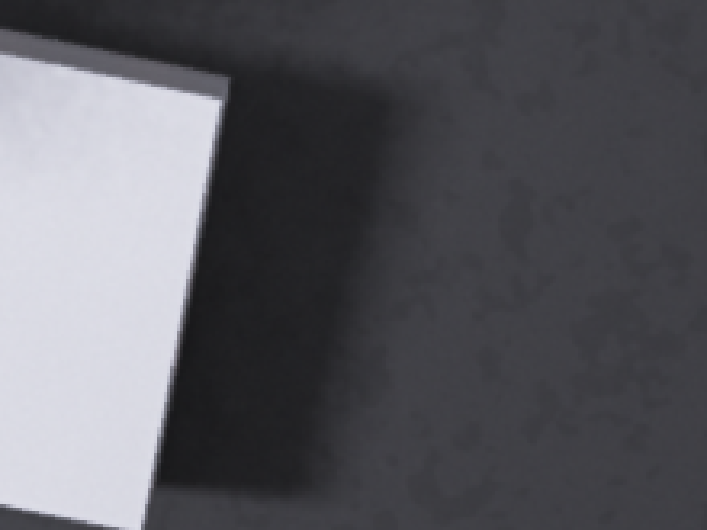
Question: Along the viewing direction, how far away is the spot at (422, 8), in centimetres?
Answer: ~12.3 cm

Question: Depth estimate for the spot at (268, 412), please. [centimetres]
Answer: ~14.0 cm

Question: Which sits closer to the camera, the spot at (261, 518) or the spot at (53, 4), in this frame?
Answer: the spot at (53, 4)

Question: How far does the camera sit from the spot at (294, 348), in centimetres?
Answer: ~13.7 cm

